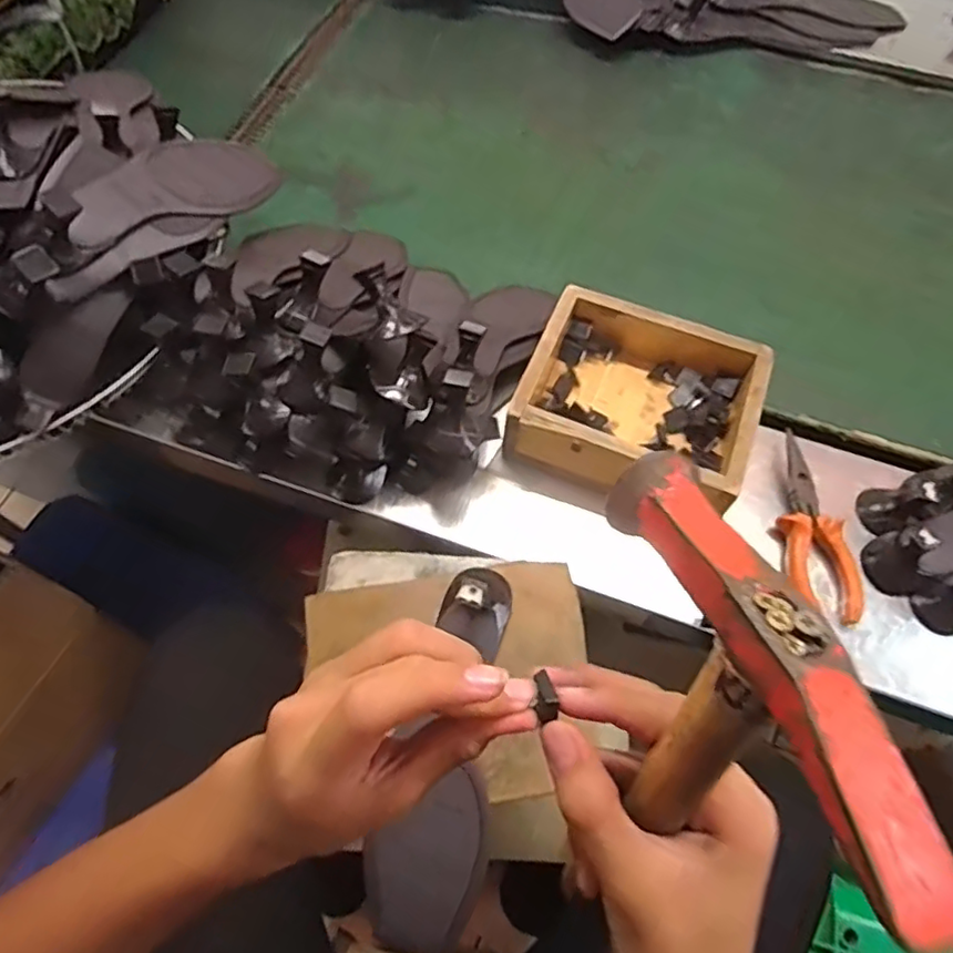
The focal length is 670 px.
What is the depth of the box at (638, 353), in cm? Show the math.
Opposite edges: (522, 373), (752, 446)
Real size parallel to the image plane ≈ 19.7 cm
Size in the image = √((752 - 522)² + (446 - 373)²) = 241 px
Distance from the camera = focal length · real size / size in the image = 670 · 19.7 / 241 = 54.8 cm
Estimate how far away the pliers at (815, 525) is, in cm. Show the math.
Opposite edges: (786, 430), (854, 626)
Real size parallel to the image plane ≈ 16.2 cm
Size in the image = √((854 - 786)² + (626 - 430)²) = 207 px
Distance from the camera = focal length · real size / size in the image = 670 · 16.2 / 207 = 52.4 cm
